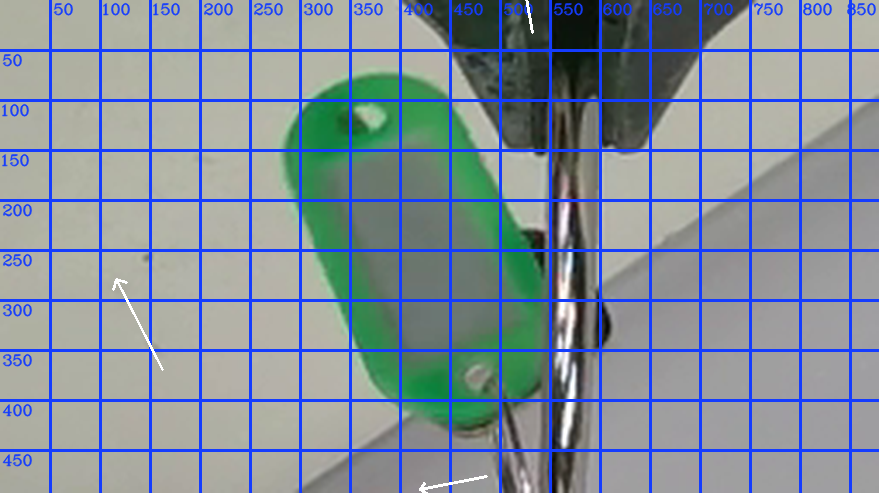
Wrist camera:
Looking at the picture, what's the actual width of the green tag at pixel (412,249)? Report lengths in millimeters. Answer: 23 mm
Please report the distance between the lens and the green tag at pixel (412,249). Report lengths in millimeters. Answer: 158 mm
